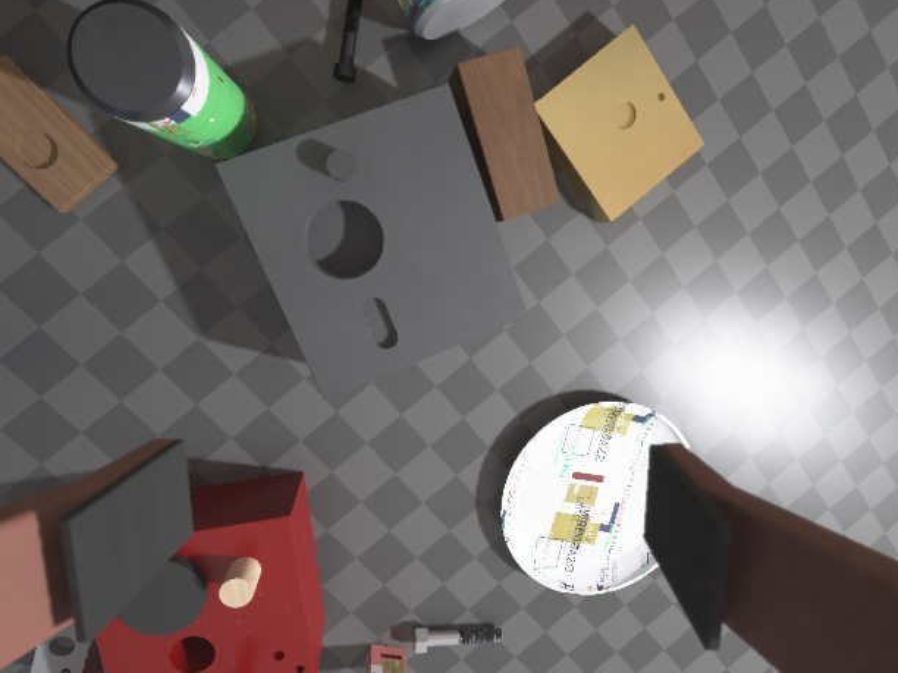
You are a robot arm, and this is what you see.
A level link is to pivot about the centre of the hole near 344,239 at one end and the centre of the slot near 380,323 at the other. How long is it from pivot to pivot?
2.3 in
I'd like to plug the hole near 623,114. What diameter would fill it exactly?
0.8 in
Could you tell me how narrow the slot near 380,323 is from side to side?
0.6 in
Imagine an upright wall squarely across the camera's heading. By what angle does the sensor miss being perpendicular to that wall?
14 deg
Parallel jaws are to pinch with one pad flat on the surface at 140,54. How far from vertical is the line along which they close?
0 deg
